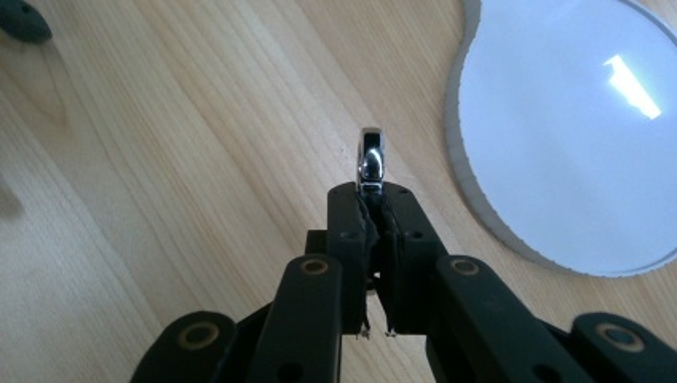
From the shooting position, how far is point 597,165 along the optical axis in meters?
0.191

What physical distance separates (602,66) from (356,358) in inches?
8.47

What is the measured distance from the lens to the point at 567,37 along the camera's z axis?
0.657 ft

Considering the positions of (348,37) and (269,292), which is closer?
(269,292)

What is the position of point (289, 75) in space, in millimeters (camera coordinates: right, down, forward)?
(-25, -60, 181)

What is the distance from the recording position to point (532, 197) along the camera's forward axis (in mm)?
180

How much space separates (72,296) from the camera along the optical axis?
0.152 m

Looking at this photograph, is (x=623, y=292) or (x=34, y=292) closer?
(x=34, y=292)

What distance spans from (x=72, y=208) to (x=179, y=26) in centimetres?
10.1

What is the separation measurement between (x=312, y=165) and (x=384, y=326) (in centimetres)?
8.8

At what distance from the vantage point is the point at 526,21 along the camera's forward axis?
0.196 meters

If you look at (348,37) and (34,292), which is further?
(348,37)

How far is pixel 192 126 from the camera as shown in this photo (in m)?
0.169

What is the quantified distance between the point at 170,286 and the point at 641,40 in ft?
0.973

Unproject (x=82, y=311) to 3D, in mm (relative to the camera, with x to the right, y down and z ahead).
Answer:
(-112, 53, 151)

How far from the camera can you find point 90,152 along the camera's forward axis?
16.0 centimetres

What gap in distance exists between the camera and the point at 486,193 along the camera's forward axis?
6.88 inches
